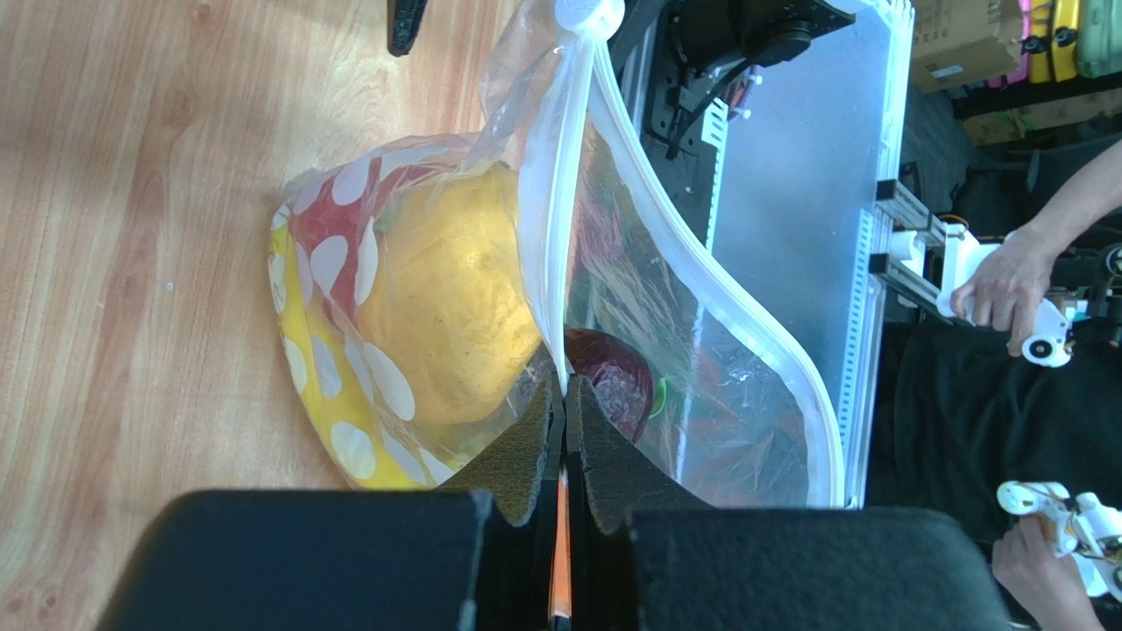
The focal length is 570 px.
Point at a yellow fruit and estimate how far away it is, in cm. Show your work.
Location: (442, 316)
Opposite edges: (427, 186), (461, 422)
Span in pixels = √((461 − 427)² + (422 − 186)²) = 238 px
Actual span ≈ 7.6 cm
Distance = focal length × actual span ÷ span in pixels = 570 × 7.6 ÷ 238 = 18.2 cm
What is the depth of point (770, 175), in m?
0.622
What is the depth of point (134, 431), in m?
0.262
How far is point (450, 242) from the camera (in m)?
0.171
